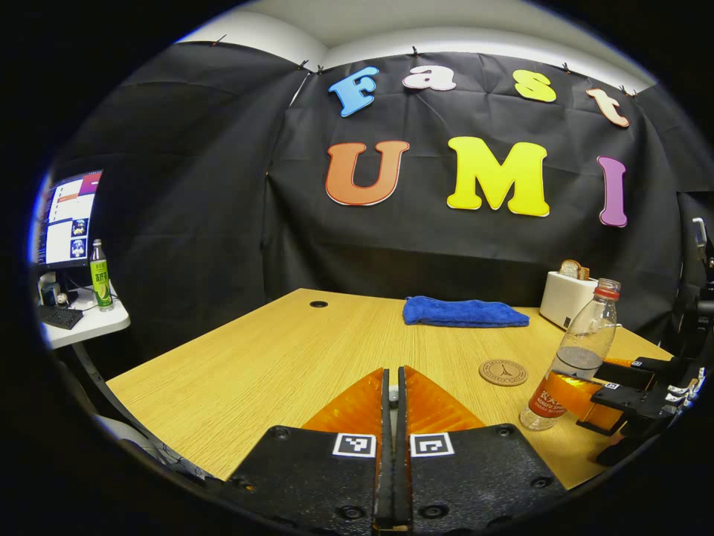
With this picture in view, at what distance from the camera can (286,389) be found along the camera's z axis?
273 mm

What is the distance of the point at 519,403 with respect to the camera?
0.21m

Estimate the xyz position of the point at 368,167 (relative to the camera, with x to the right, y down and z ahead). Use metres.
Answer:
(0.029, -0.403, 0.768)

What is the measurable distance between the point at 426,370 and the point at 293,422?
0.23 metres

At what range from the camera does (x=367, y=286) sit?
31.22 inches

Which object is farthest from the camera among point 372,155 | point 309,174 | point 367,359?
point 309,174

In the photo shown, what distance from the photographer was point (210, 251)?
0.74 metres

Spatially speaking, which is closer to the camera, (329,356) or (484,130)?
(329,356)

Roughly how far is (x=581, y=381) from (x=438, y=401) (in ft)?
0.53

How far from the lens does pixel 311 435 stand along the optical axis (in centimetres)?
6.5

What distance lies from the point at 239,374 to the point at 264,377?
0.133 ft

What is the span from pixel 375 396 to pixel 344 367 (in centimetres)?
26.1

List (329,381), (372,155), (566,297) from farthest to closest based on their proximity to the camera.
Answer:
(372,155)
(566,297)
(329,381)

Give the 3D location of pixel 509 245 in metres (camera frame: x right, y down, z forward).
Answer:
(0.454, -0.080, 0.596)

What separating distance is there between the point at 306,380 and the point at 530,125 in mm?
1033

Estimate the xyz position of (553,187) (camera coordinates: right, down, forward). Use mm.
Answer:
(609, -304, 511)

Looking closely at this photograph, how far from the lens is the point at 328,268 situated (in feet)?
2.76

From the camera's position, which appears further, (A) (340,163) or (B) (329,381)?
(A) (340,163)

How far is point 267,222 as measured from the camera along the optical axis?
91.0 cm

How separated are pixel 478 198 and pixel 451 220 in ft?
0.40

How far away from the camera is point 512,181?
0.57 m

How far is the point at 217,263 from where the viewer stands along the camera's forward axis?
0.77 metres

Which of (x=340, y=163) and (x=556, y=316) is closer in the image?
(x=556, y=316)
